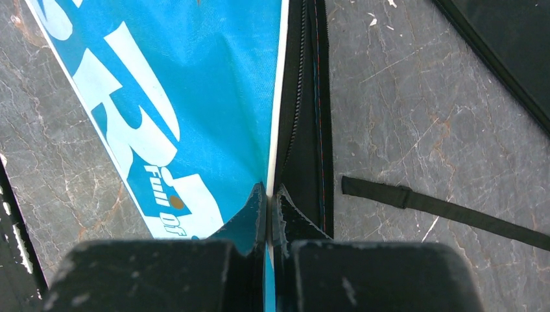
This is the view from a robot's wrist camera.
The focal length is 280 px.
Is the black strap on the left or right of the gripper as seen in the photo?
right
I need the approach-axis distance from the fingertips to the black strap. (Unit: mm)
70
